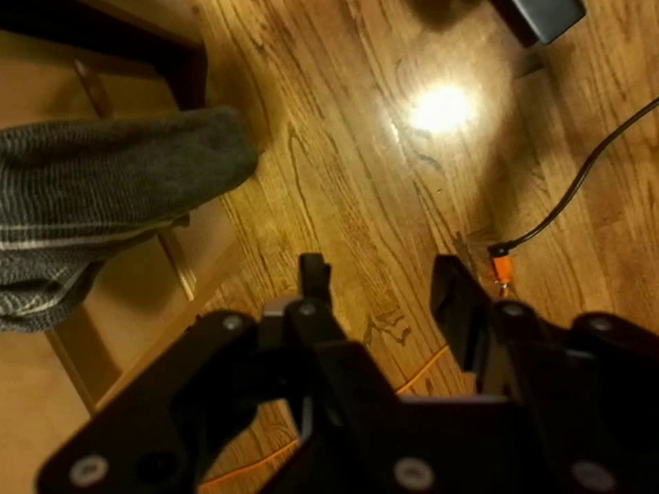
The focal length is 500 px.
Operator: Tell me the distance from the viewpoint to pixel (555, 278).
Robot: About 105.5cm.
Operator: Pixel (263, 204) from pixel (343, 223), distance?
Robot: Looks like 17.0cm.
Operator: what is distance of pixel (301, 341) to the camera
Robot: 11.1cm, roughly.
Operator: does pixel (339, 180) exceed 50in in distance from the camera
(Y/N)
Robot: N
